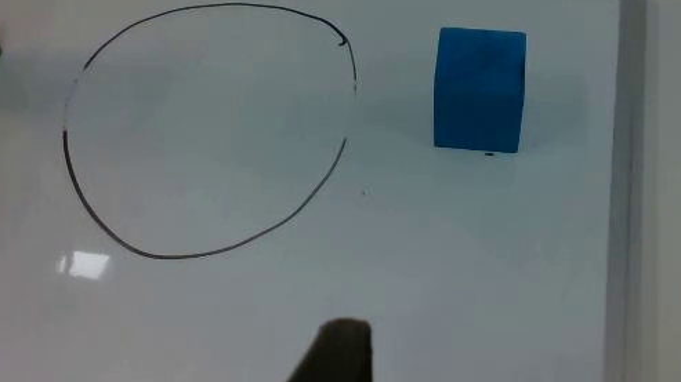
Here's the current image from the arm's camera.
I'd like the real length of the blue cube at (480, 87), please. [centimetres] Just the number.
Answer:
6.8
